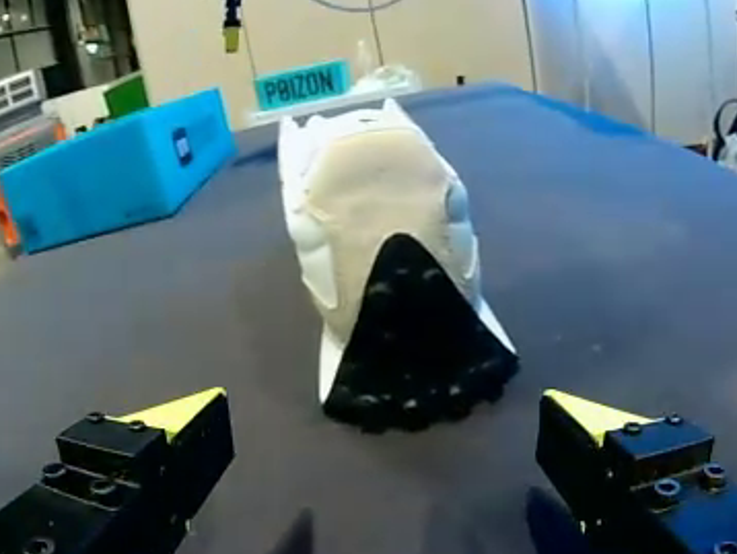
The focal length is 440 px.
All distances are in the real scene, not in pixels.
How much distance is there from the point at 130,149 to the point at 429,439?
502mm

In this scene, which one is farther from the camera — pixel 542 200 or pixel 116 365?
pixel 542 200

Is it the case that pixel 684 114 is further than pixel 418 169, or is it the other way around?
pixel 684 114

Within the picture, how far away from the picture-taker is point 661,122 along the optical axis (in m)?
2.137

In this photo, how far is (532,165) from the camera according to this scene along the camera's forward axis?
433 mm

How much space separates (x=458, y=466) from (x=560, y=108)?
68.4 cm

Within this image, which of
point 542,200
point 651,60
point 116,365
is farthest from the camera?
point 651,60

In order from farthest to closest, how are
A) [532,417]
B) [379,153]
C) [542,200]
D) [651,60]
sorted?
[651,60], [542,200], [532,417], [379,153]

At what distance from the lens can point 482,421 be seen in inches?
7.00

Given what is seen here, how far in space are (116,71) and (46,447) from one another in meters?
6.407

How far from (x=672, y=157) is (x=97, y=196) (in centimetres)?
72.0

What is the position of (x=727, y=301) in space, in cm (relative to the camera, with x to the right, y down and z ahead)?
(20.6, 2.1, 18.8)

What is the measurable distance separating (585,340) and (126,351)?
0.293 m

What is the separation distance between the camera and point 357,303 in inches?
6.45

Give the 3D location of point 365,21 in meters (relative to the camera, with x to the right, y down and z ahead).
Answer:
(-0.029, -1.374, 2.067)

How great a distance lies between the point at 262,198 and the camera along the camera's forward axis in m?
0.510

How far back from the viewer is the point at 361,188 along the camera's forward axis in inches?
6.00

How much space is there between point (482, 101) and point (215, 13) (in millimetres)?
2194

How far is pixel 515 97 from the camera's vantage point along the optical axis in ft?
2.621

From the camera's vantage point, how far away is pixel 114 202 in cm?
51.5

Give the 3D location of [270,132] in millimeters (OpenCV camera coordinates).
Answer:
(-230, -331, 955)

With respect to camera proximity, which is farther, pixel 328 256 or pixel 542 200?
pixel 542 200

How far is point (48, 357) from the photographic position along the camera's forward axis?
11.05 inches
